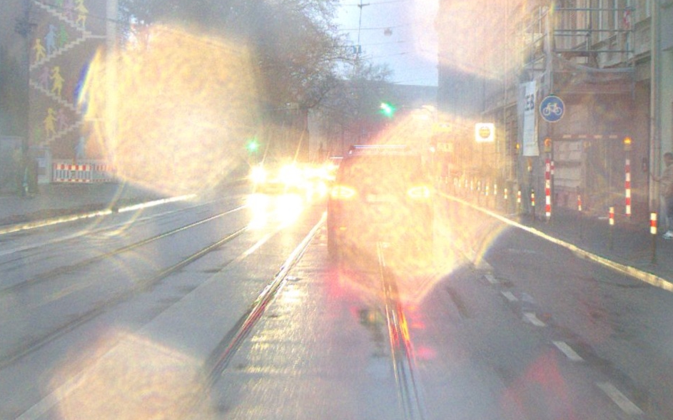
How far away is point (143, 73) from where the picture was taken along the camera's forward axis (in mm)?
58419

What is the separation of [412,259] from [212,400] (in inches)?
451

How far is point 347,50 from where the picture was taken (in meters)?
44.6

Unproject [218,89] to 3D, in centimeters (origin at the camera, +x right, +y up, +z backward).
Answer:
(-623, 606, -6097)

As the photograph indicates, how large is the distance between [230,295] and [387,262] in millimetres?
6092

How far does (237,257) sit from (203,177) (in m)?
43.0

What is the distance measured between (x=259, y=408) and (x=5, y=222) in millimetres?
21835

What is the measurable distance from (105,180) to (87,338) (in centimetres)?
5213

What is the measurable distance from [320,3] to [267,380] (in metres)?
37.2

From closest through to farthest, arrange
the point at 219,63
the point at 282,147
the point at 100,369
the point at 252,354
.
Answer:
the point at 100,369
the point at 252,354
the point at 282,147
the point at 219,63

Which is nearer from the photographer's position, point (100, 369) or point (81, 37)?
point (100, 369)

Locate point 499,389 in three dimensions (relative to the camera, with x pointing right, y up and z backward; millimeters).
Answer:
(1121, -1183, -7951)

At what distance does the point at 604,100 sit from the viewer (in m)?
32.6

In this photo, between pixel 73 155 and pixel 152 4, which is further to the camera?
pixel 73 155

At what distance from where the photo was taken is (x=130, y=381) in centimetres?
812

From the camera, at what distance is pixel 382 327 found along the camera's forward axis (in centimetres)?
1887

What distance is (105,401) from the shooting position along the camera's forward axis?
24.6 ft

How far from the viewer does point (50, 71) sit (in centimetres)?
6147

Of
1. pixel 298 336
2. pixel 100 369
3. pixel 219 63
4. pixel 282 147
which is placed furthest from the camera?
pixel 219 63

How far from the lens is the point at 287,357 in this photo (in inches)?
368

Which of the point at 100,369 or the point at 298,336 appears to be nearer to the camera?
the point at 100,369

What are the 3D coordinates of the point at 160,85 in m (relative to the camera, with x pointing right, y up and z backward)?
(-8.82, 5.94, -57.97)

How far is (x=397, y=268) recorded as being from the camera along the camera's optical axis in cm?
1881
